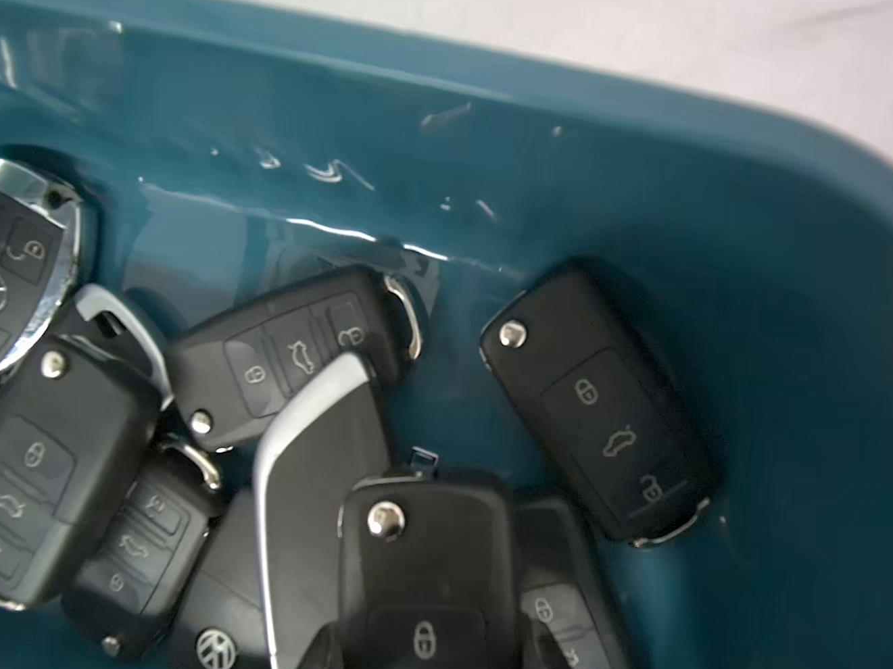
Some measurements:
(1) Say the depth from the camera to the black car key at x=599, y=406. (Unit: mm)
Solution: 109 mm
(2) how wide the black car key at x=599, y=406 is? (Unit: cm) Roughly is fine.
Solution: 3 cm
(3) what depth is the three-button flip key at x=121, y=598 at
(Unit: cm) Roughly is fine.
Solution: 13 cm
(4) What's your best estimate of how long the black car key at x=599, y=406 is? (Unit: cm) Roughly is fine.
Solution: 7 cm
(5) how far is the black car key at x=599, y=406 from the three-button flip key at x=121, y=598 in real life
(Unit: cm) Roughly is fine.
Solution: 14 cm
